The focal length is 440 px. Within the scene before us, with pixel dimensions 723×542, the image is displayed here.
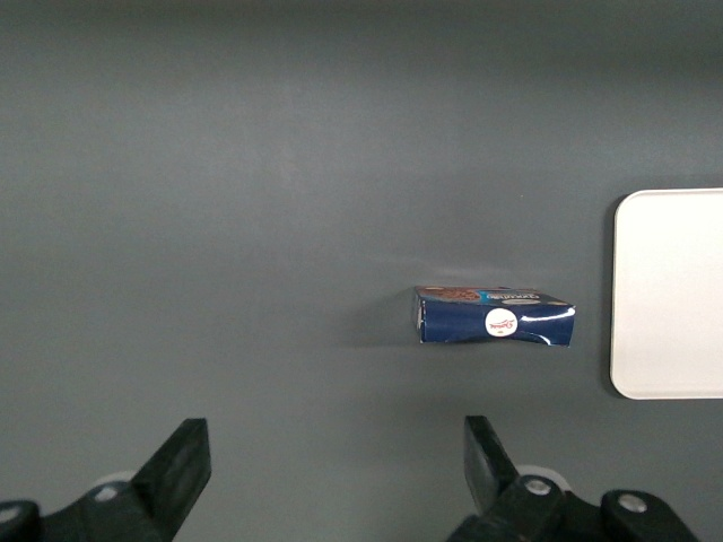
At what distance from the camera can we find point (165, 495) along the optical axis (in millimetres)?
117

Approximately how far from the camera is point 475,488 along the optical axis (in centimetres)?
13.4

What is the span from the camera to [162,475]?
0.116 m
